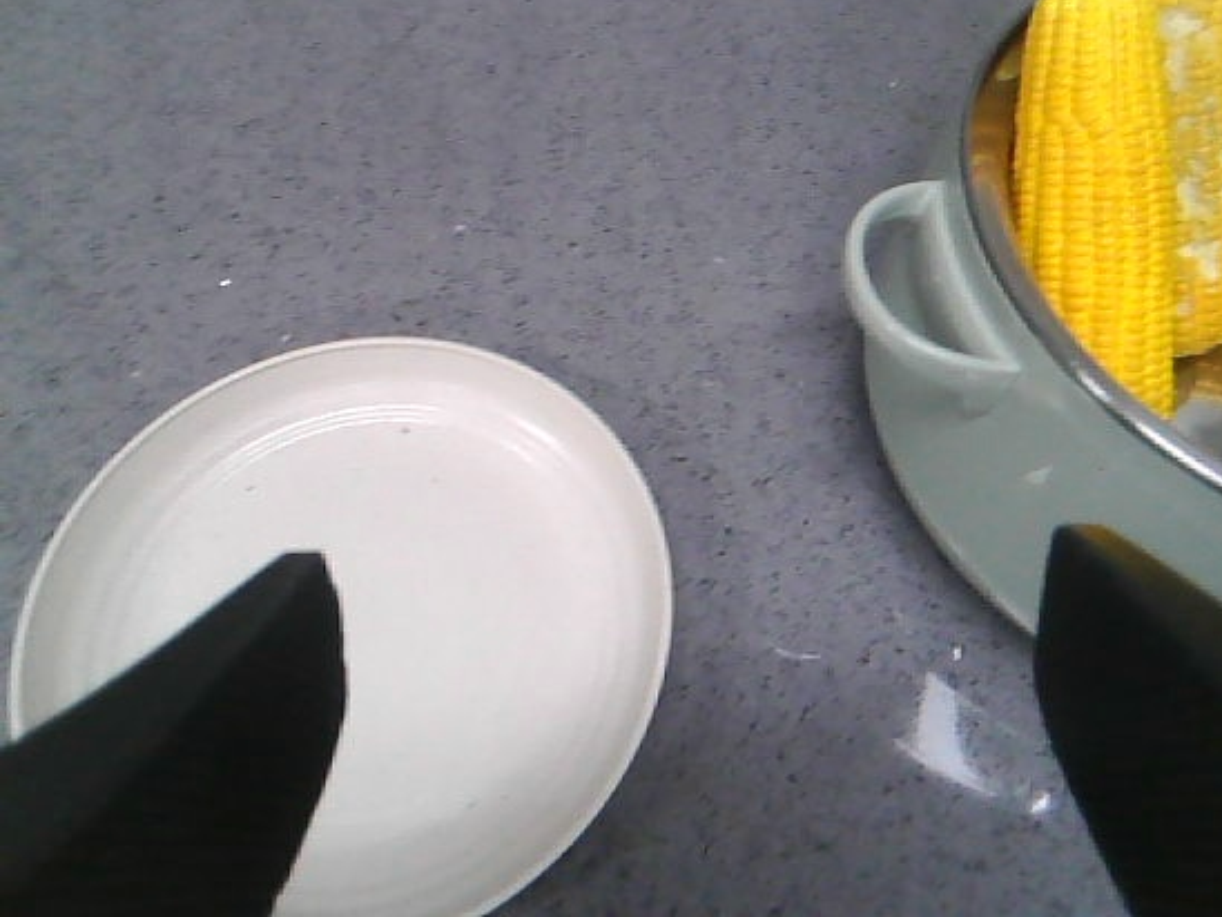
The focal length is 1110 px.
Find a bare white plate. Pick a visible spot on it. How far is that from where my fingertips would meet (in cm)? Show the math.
Where the fingertips would meet: at (690, 611), depth: about 12.0 cm
Bare white plate: at (482, 520), depth: about 38.4 cm
Ahead = object depth - fingertip depth = 38.4 - 12.0 = 26.4 cm
Right of the fingertips: about -7.1 cm
Down from the fingertips: about 3.5 cm
Total distance = sqrt(ahead^2 + right^2 + down^2) = sqrt(26.4^2 + (-7.1)^2 + 3.5^2) = 27.6 cm
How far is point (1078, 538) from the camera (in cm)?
11.4
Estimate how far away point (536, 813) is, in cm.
32.4
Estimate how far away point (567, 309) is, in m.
0.451
